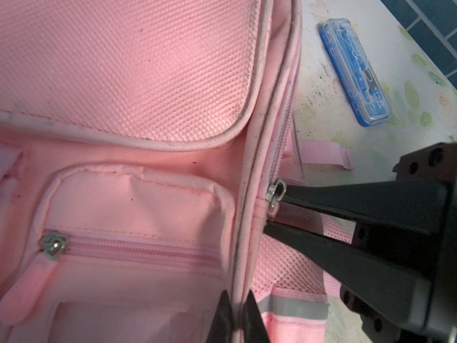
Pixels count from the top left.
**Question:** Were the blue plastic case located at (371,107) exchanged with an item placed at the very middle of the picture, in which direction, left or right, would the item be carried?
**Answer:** right

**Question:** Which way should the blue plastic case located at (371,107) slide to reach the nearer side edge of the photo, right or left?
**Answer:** right

